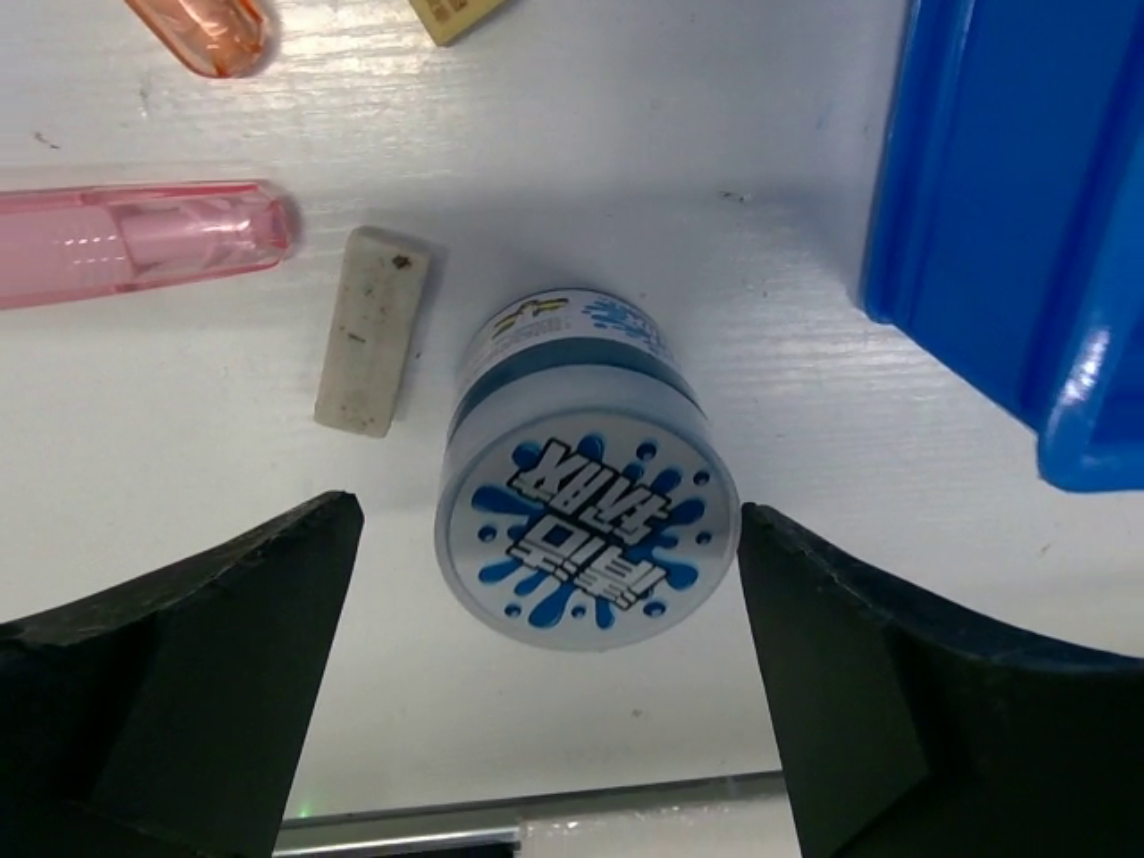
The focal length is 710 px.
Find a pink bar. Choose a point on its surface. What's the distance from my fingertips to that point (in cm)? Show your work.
Where the fingertips would meet: at (543, 514), depth ≈ 14.9 cm
Pink bar: at (77, 242), depth ≈ 16.6 cm
Forward = object depth - fingertip depth = 16.6 - 14.9 = 1.7 cm
Right of the fingertips ≈ -11.2 cm
Down from the fingertips ≈ -6.3 cm
Distance = √(forward² + right² + down²) = √(1.7² + (-11.2)² + (-6.3)²) = 13.0 cm
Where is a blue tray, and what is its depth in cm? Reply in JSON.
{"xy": [1007, 254], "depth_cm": 13.4}
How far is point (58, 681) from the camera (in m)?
0.07
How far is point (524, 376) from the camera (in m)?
0.15
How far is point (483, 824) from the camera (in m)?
0.30
